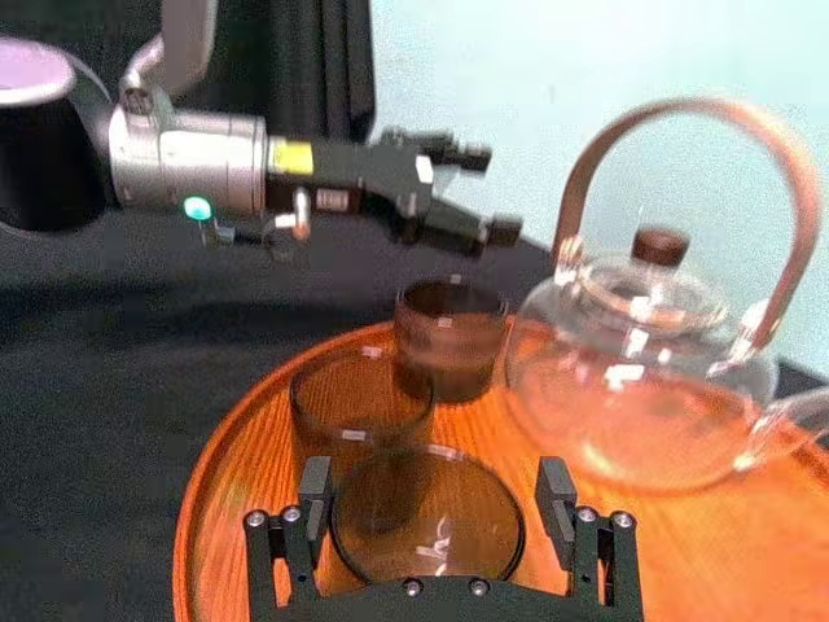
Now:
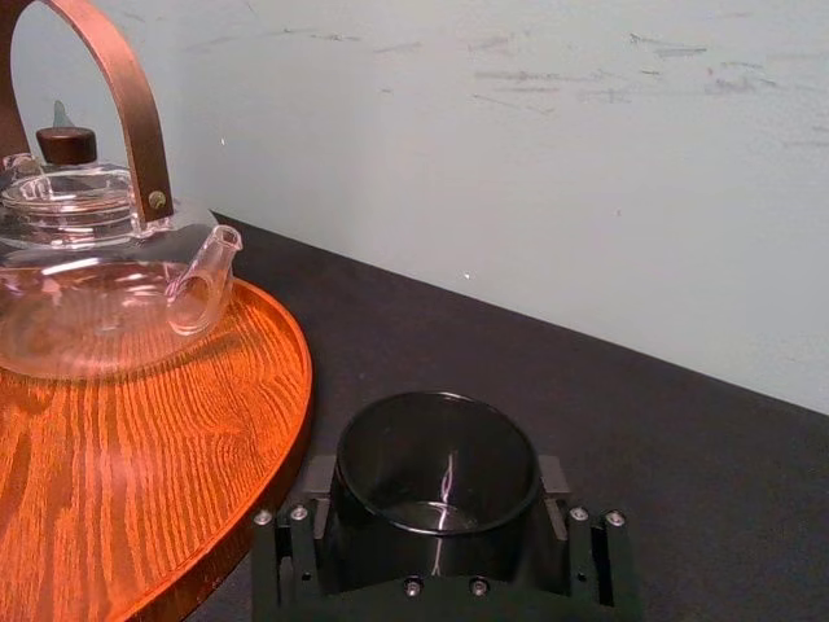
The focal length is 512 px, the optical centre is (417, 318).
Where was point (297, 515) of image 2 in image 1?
on the gripper
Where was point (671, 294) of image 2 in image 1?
out of view
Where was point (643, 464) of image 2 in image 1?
out of view
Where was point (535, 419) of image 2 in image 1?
out of view
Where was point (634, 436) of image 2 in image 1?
out of view
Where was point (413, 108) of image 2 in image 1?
out of view
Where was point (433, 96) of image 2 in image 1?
out of view
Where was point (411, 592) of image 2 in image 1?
on the gripper
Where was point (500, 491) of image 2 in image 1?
out of view
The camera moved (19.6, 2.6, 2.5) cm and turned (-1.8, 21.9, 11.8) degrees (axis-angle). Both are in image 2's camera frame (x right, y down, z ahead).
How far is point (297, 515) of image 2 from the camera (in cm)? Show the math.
Same point in image 1: it moves with the camera, so can't triangulate
Estimated depth: about 15.1 cm
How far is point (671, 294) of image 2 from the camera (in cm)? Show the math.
Same point in image 1: out of view, so can't triangulate
Estimated depth: about 34.1 cm
